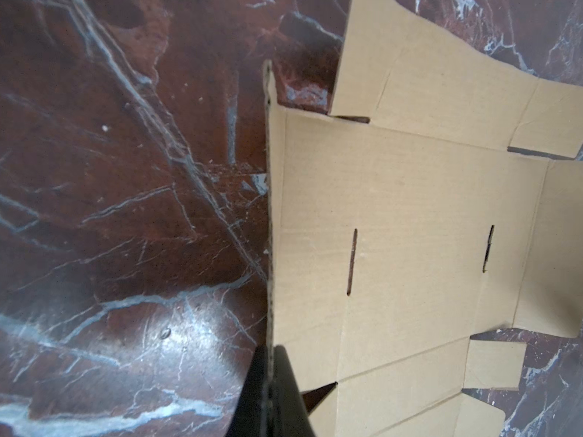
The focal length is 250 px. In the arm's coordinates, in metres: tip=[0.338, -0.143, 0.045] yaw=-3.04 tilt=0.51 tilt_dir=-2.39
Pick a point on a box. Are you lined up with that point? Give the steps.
Box: pixel (416, 228)
Where the gripper would land: (239, 313)
Offset right in the image ≈ 0.122 m
Offset up in the image ≈ 0.032 m
Image right, in the arm's axes = (cos(yaw), sin(yaw)) = (cos(-3.04), sin(-3.04)) = (-0.995, -0.101)
Image up, in the arm's axes = (-sin(yaw), cos(yaw)) = (0.101, -0.995)
Move = offset right · image right + offset up · image up = 0.122 · (-0.995, -0.101) + 0.032 · (0.101, -0.995) = (-0.118, -0.044) m
Goal = tip + move = (0.338, -0.143) + (-0.118, -0.044) = (0.220, -0.187) m
Distance to move = √((-0.118)² + (-0.044)²) = 0.126 m
Lined up (within 0.02 m)? 0.126 ≥ 0.02, so no
